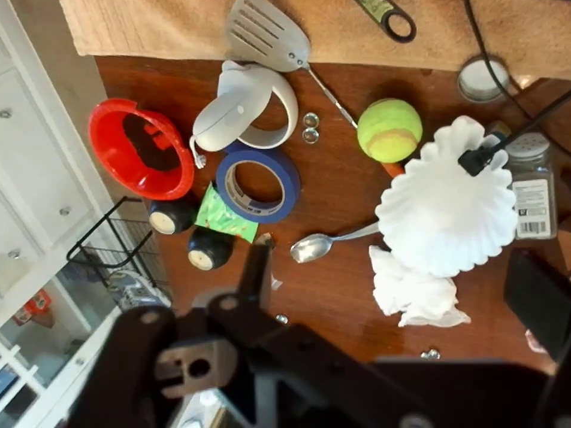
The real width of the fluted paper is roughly 16 cm.
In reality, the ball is 6 cm wide.
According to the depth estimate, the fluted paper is 47 cm from the camera.
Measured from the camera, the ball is 42 cm away.
